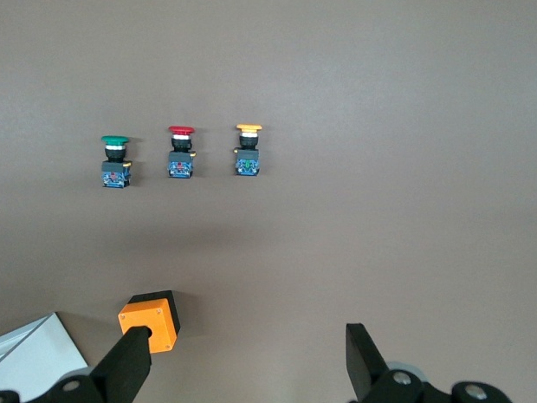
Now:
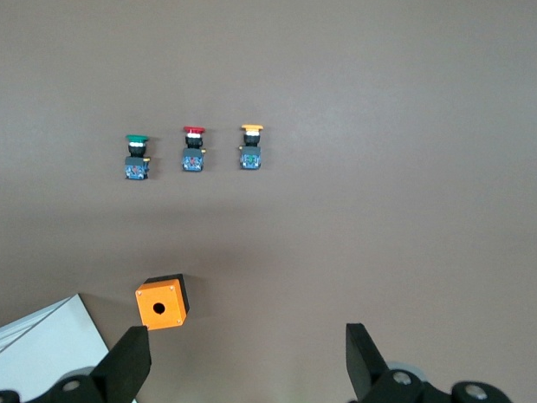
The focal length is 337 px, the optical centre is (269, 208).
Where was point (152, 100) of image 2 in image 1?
[132, 94]
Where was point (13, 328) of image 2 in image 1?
out of view
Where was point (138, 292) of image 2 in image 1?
[121, 315]
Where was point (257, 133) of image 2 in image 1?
[255, 134]
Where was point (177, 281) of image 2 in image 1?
[165, 301]
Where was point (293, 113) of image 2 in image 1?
[296, 111]
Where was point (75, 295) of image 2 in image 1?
[53, 315]
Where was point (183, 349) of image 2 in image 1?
[174, 370]
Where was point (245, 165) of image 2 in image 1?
[241, 171]
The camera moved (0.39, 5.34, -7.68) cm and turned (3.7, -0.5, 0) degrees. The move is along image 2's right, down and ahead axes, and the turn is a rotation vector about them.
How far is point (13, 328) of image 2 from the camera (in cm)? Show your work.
In image 1: out of view, so can't triangulate
Estimated depth: about 59.6 cm
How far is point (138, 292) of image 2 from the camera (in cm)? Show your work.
In image 1: (121, 315)
Lens distortion: small
Without the rotation = (121, 315) rotated by (-3.7, 0.5, 0) degrees = (121, 339)
Disparity in y = 339 - 292 = 47 px
Pixels from centre = 339 - 208 = 131 px
Depth = (focal length * move down - pixels from centre * move ahead) / disparity = (337 * 5.34 - 131 * (-7.68)) / 47 = (1799.58 - (-1006.08)) / 47 = 2805.66 / 47 = 59.7 cm
